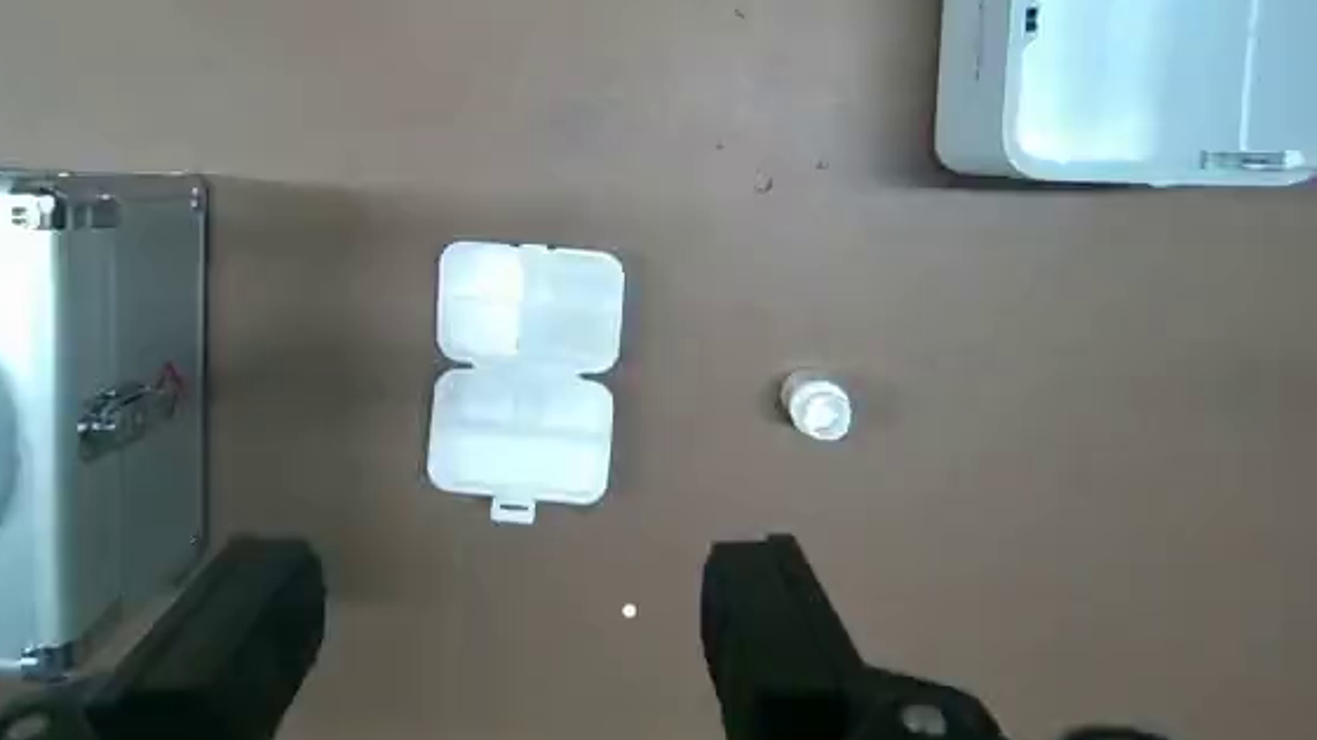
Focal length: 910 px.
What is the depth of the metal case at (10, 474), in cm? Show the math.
Actual span ≈ 24.2 cm
Endpoints: (10, 170), (10, 670)
Apparent span = 670 - 170 = 500 px
Depth = focal length · actual span / apparent span = 910 · 24.2 / 500 = 44.0 cm
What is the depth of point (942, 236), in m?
0.541
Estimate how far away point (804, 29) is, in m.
0.533
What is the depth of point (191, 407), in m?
0.557
